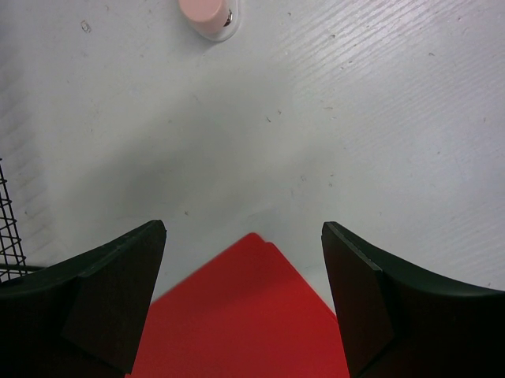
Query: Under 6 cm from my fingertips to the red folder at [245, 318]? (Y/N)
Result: N.
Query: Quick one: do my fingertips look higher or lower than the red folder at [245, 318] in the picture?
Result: Higher.
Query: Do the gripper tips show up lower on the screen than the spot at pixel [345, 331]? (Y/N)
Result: N.
